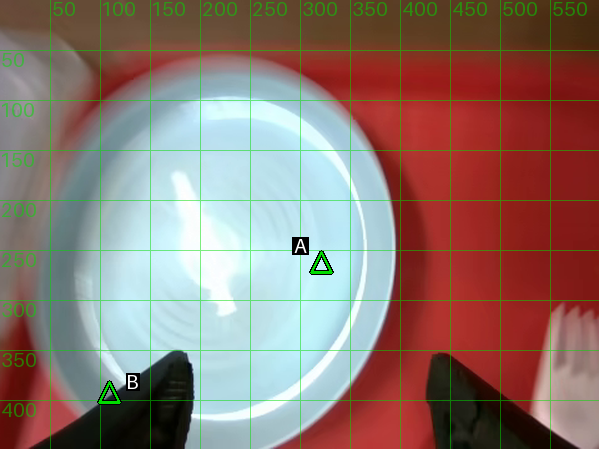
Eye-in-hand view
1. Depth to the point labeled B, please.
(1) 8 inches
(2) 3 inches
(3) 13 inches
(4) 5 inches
(1)
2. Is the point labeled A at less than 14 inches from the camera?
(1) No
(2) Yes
(2)
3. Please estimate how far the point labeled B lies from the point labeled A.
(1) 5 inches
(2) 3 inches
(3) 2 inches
(1)
